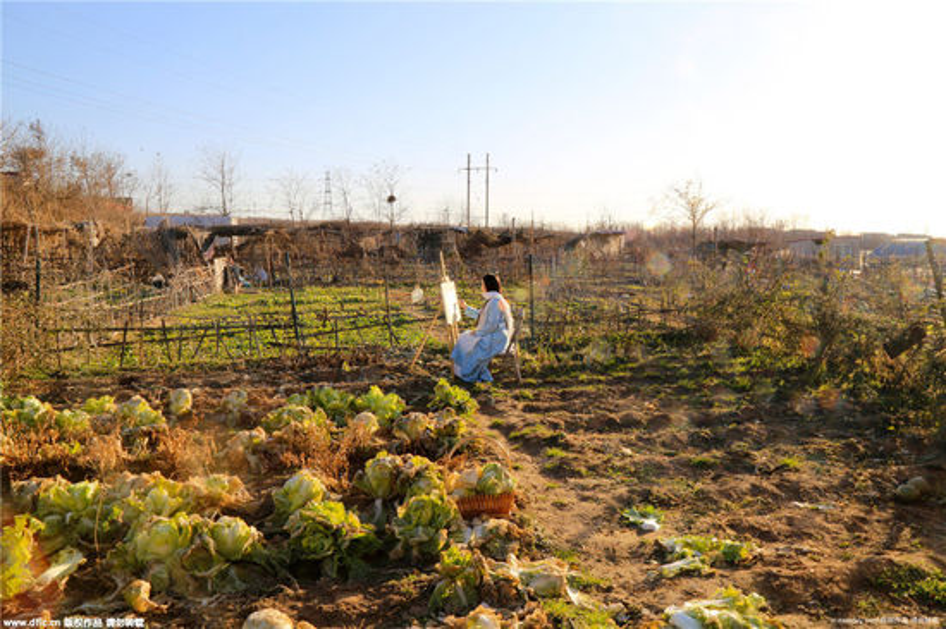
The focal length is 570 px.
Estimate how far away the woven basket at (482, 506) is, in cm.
333.5
